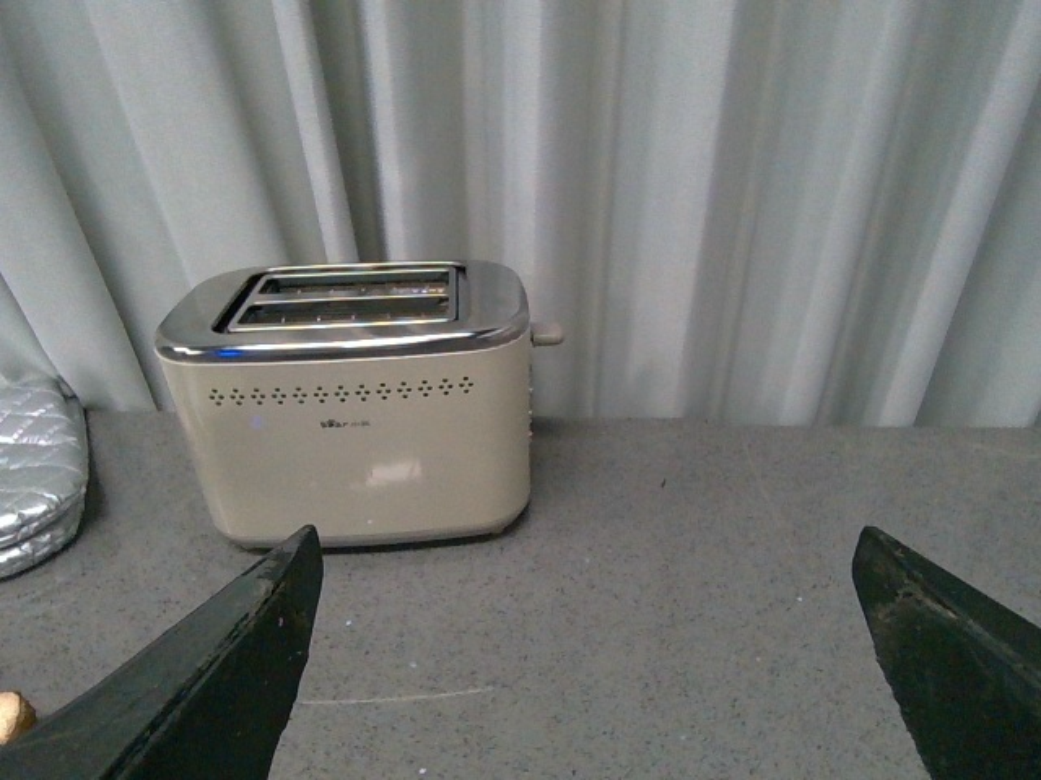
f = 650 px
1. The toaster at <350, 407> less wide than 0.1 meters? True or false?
false
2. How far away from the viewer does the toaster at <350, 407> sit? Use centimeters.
43 centimeters
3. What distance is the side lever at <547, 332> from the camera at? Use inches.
21 inches
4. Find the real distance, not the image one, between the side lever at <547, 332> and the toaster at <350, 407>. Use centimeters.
17 centimeters
